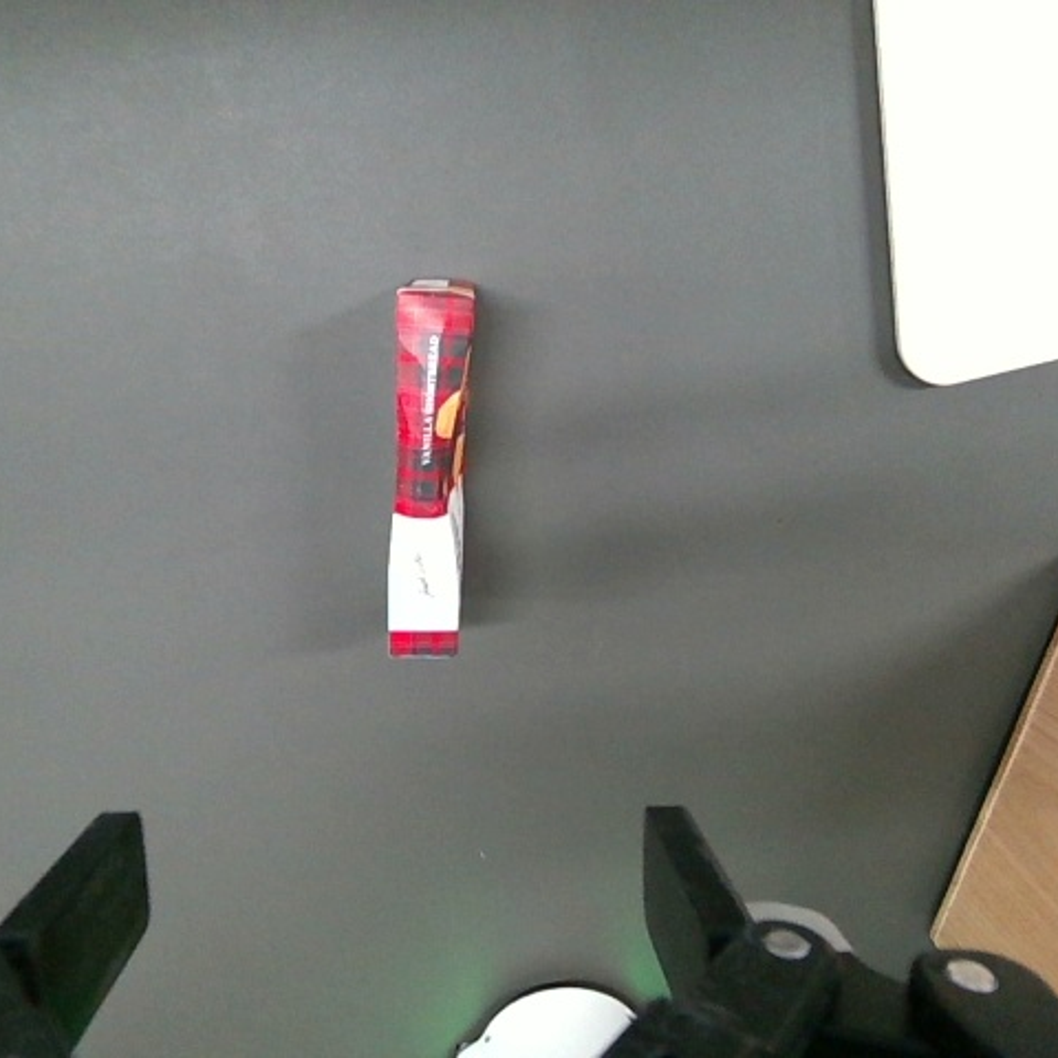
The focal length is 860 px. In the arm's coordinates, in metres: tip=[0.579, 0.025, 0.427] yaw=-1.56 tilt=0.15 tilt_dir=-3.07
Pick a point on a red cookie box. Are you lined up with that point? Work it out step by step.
Red cookie box: at (430, 470)
Where the gripper would land: (419, 449)
Error right in the picture ~ 0.006 m
Error up in the picture ~ -0.014 m
Picture right, in the arm's axes = (cos(yaw), sin(yaw)) = (cos(-1.56), sin(-1.56)) = (0.011, -1.000)
Picture up, in the arm's axes = (-sin(yaw), cos(yaw)) = (1.000, 0.011)
Move = error right * picture right + error up * picture up = 0.006 * (0.011, -1.000) + (-0.014) * (1.000, 0.011) = (-0.014, -0.006) m
Target = tip + move = (0.579, 0.025) + (-0.014, -0.006) = (0.565, 0.019) m
Distance to move = sqrt((-0.014)**2 + (-0.006)**2) = 0.015 m
Lined up (within 0.02 m)? 0.015 < 0.02, so yes
